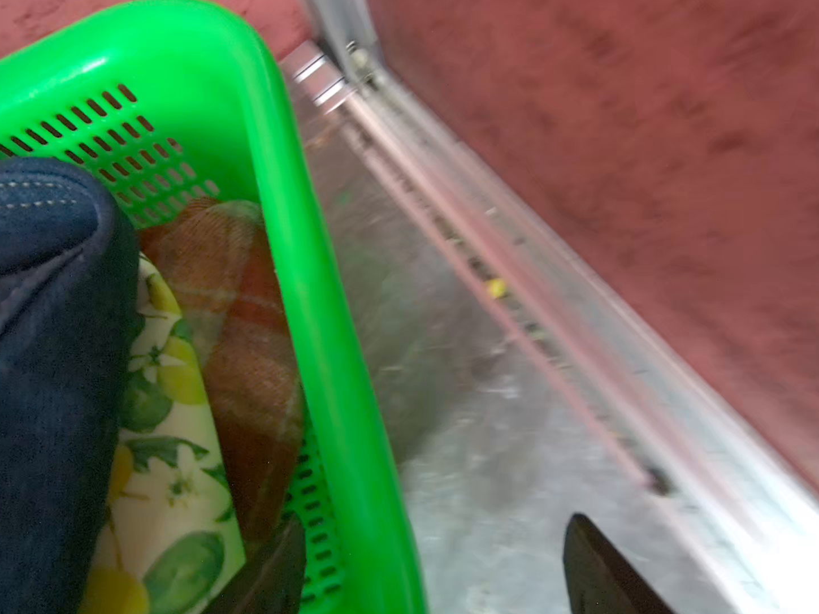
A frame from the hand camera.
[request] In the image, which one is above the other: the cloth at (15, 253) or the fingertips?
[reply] the cloth at (15, 253)
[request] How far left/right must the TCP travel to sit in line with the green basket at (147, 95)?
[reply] left 11.6 cm
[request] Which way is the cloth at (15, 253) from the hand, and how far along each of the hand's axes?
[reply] left 14.0 cm; up 4.9 cm; forward 6.7 cm
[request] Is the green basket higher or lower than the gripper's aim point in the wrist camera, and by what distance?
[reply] up 9.6 cm
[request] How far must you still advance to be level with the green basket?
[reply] 12.3 cm
